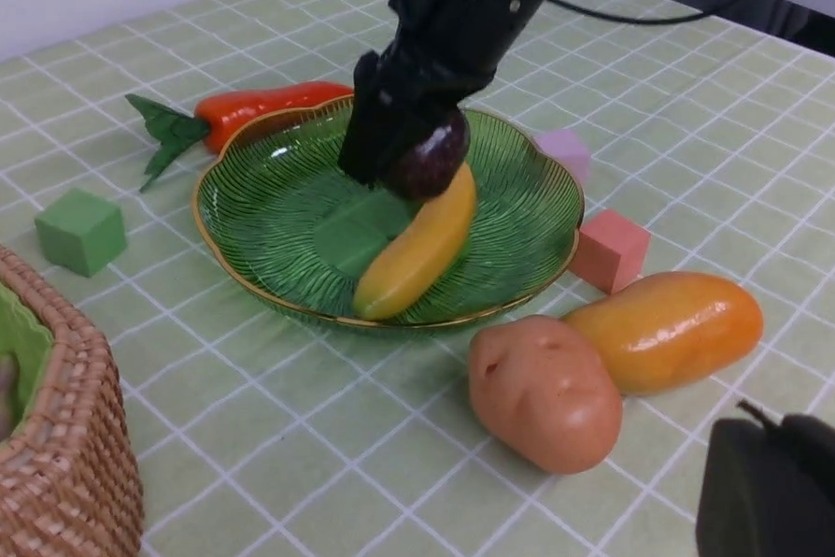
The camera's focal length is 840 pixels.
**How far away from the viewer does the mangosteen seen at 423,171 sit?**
0.491 meters

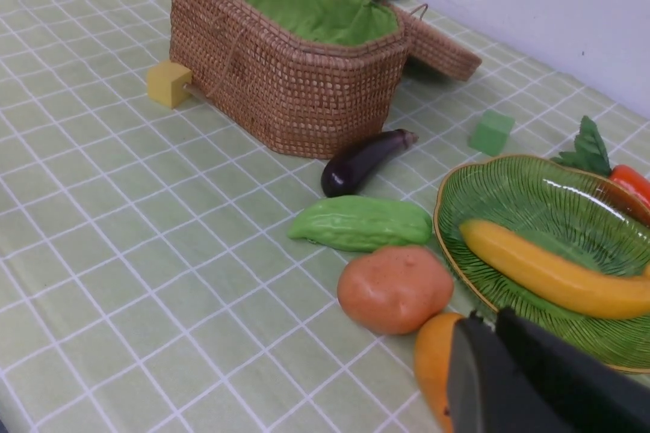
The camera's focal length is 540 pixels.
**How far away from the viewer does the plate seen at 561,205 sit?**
0.569 meters

